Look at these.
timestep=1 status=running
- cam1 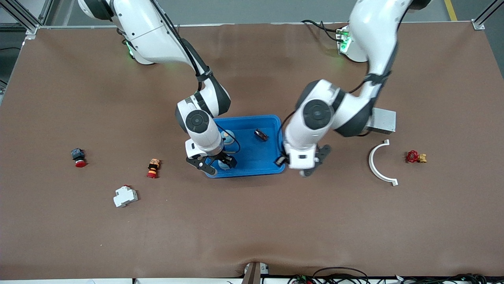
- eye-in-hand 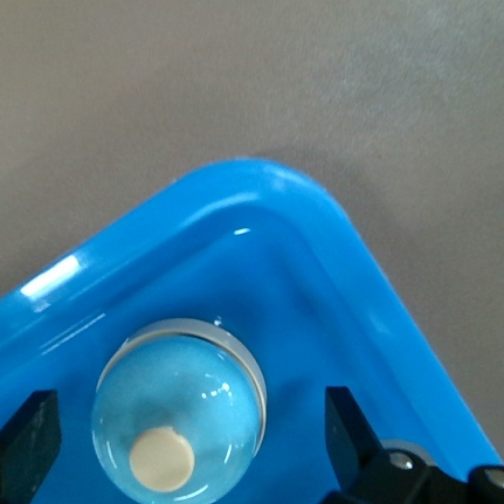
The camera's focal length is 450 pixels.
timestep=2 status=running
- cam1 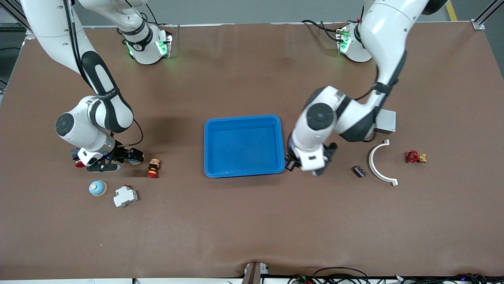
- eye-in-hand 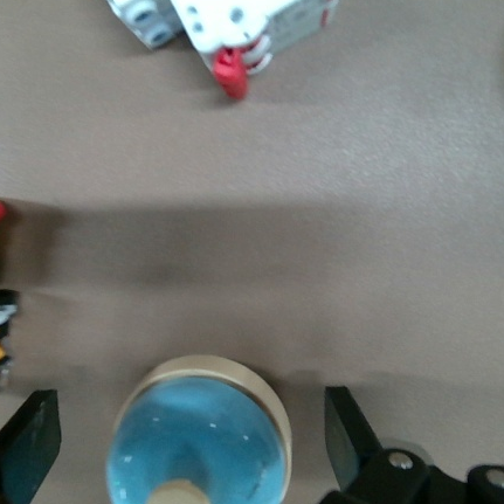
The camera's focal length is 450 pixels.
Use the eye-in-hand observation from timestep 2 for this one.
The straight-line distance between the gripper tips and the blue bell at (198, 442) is 2.9 centimetres.
